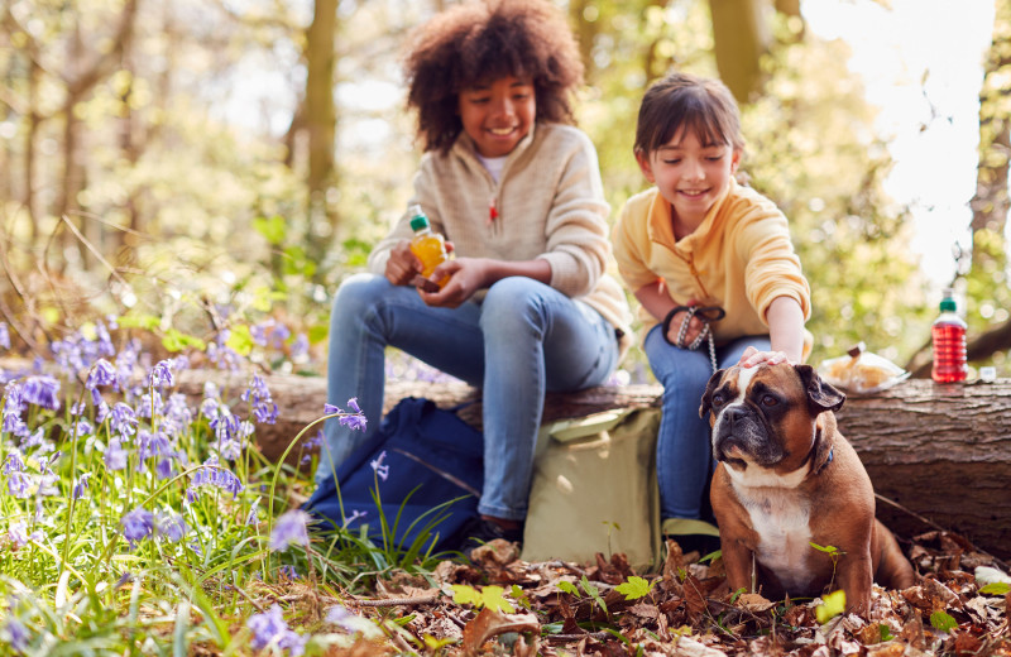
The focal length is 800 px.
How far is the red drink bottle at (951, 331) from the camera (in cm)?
316.2
